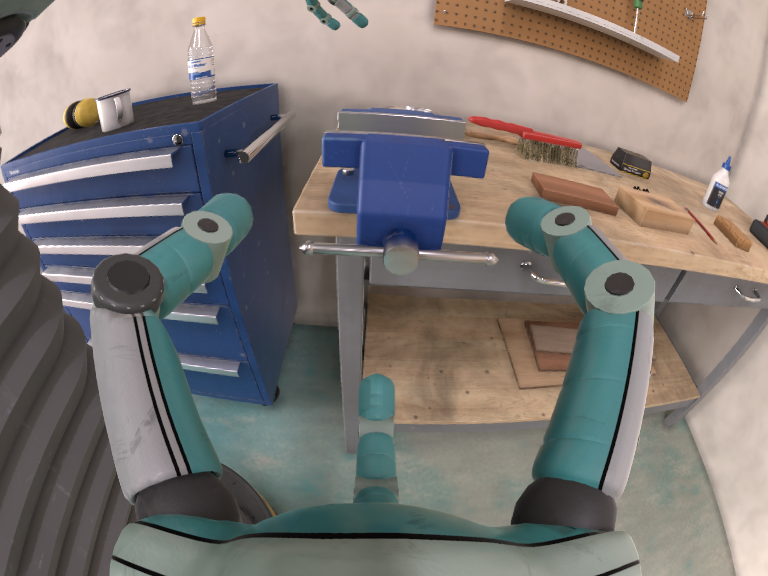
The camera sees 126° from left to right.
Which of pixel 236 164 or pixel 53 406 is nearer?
pixel 53 406

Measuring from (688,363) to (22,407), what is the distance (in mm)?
1960

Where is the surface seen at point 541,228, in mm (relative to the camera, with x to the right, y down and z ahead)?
(48, -18, 97)

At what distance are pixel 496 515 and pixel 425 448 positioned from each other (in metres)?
0.330

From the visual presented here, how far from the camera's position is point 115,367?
0.161 ft

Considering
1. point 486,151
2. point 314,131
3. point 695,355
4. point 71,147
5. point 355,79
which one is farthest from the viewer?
point 695,355

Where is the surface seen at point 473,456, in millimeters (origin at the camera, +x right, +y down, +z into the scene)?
(299, 564, 1045)

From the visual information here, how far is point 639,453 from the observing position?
1.007 metres

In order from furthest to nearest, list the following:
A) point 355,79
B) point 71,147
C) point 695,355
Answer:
point 695,355, point 355,79, point 71,147

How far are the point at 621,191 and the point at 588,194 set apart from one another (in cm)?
9.4

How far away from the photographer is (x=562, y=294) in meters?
0.581

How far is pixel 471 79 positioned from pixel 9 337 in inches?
41.21

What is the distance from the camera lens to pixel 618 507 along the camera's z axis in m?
0.853

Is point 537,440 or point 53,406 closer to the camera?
point 53,406

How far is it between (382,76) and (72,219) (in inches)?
33.59

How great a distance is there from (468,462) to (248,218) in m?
1.143

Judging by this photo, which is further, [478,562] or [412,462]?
[412,462]

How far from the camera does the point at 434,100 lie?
0.872 metres

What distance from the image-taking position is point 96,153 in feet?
1.572

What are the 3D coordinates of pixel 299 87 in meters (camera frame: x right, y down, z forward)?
(-0.238, -0.564, 0.847)

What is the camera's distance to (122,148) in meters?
0.481

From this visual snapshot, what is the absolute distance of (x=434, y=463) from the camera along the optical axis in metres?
1.025

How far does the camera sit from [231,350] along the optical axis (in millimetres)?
838
